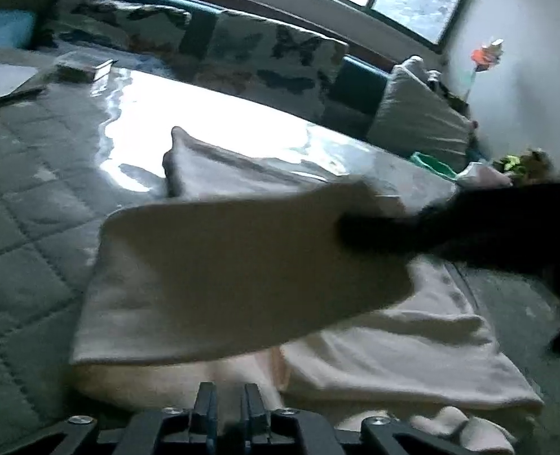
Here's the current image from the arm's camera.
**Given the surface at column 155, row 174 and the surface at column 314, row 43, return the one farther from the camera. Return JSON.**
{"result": "surface at column 314, row 43"}

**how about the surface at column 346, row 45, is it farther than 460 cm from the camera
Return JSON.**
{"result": false}

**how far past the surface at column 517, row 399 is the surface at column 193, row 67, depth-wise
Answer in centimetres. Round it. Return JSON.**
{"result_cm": 151}

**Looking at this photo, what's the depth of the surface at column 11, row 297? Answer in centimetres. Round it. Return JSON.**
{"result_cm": 18}

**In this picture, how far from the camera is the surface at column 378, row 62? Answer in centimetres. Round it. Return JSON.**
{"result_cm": 247}

